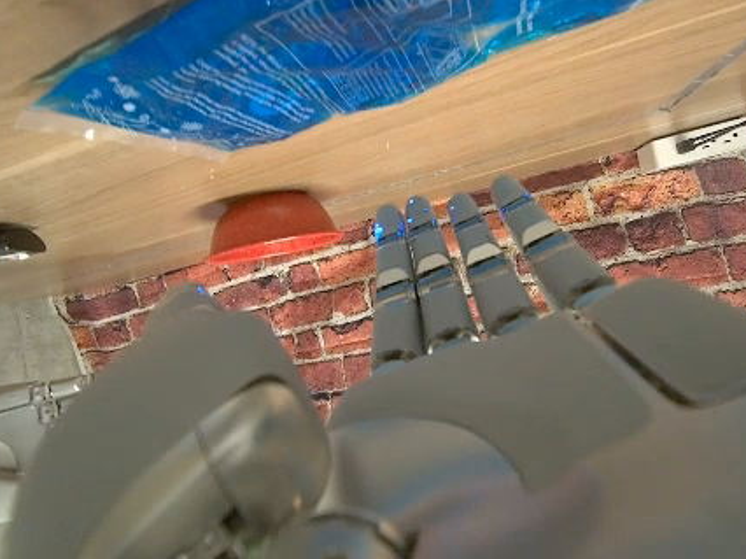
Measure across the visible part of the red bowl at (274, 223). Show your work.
Real span ≈ 12.2 cm
Opposite edges: (213, 234), (327, 215)
Span in pixels = √((327 − 213)² + (234 − 215)²) = 116 px
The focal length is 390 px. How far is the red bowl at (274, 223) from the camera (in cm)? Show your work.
Distance = focal length × real span / span in pixels = 390 × 12.2 / 116 = 41.0 cm
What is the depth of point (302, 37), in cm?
15.1
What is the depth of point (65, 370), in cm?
92.4
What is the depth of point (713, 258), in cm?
66.8
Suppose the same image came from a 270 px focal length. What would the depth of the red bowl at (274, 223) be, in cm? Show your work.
Distance = focal length × real span / span in pixels = 270 × 12.2 / 116 = 28.4 cm
